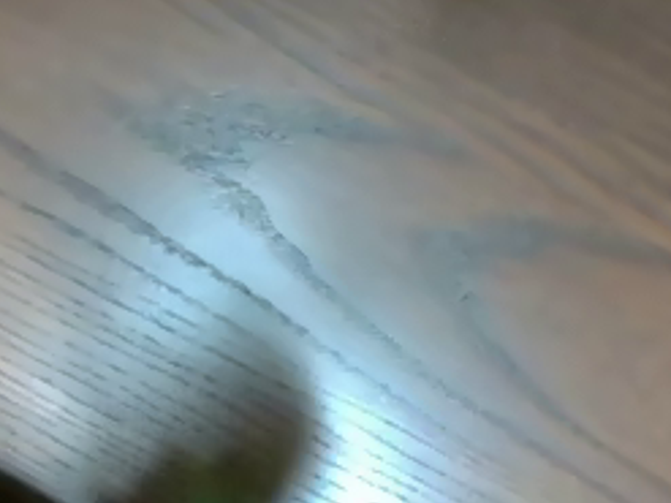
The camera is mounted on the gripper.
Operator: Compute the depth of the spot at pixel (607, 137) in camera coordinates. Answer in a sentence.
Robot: The spot at pixel (607, 137) lies at roughly 298 millimetres from the camera.
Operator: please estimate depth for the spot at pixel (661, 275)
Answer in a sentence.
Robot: The depth at the spot at pixel (661, 275) is 308 millimetres.
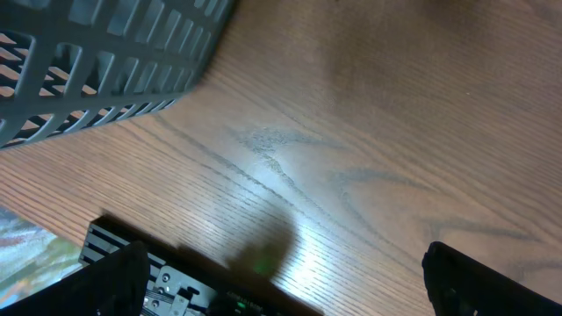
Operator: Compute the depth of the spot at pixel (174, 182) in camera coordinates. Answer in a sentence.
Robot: The spot at pixel (174, 182) lies at roughly 330 millimetres from the camera.
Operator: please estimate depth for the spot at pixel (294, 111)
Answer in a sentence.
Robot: The depth at the spot at pixel (294, 111) is 299 millimetres.
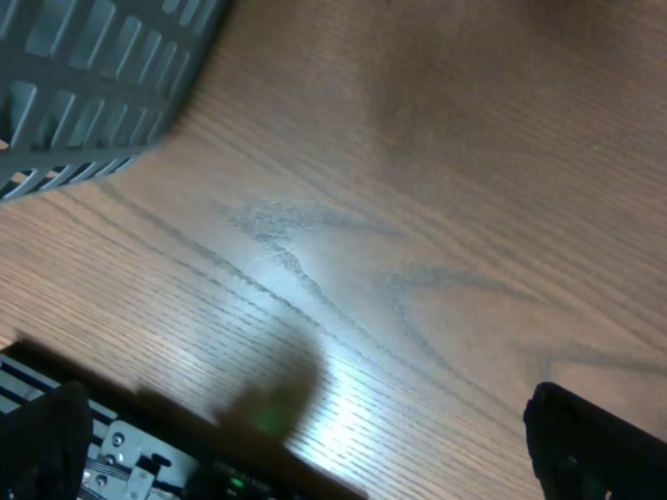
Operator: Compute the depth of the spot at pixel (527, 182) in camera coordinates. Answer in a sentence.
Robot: The spot at pixel (527, 182) lies at roughly 293 millimetres from the camera.
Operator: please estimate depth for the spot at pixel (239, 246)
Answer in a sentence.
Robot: The depth at the spot at pixel (239, 246) is 311 millimetres.
